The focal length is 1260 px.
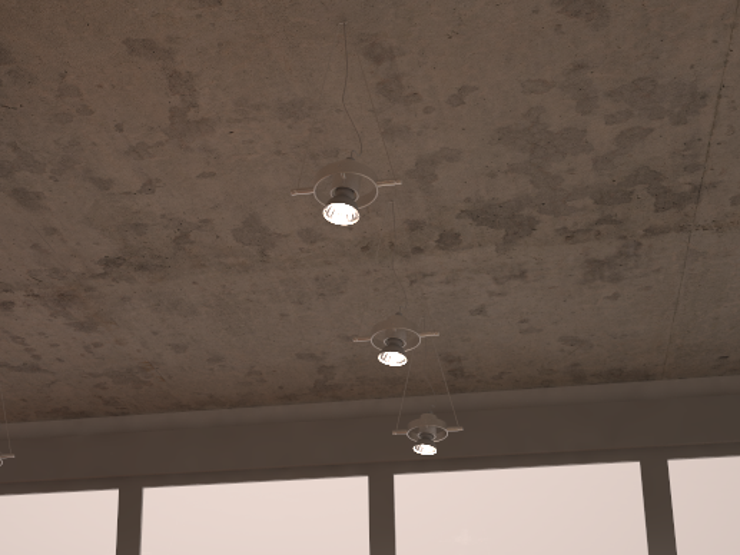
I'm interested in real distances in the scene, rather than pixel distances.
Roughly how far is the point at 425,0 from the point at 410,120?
0.47m

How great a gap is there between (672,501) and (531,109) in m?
2.09

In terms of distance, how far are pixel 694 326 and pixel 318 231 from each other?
1479 millimetres

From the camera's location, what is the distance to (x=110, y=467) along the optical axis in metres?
5.01

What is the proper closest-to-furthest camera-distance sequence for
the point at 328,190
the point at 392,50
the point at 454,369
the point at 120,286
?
the point at 392,50, the point at 328,190, the point at 120,286, the point at 454,369

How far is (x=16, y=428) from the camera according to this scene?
5.20m

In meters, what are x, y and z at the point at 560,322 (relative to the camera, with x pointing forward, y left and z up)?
(4.35, -0.64, -0.16)

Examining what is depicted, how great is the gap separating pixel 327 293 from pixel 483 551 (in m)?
1.28

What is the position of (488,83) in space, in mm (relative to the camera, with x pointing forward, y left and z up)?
(3041, -273, 447)

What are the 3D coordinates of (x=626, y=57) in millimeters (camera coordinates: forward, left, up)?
(2968, -572, 488)

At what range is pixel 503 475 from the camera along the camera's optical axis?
4.81 m

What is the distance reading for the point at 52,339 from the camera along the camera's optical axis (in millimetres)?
4385

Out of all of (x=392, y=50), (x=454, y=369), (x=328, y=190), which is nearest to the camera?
(x=392, y=50)

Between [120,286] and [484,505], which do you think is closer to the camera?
[120,286]

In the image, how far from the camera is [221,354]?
455 cm

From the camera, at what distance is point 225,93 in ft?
9.97

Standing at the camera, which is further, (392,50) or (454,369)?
(454,369)

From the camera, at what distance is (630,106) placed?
3.15 m

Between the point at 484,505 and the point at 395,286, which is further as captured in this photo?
the point at 484,505

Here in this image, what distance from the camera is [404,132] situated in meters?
3.22

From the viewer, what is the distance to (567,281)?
4051mm

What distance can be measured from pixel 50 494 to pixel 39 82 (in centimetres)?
253

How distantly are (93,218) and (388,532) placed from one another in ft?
6.11
